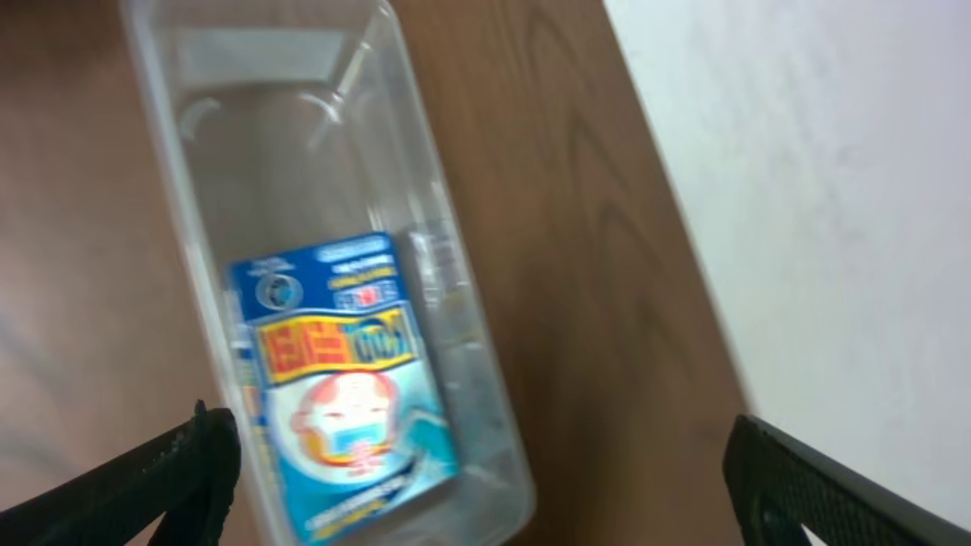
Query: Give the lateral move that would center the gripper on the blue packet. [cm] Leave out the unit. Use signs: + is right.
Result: -8.4
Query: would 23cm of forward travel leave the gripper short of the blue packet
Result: no
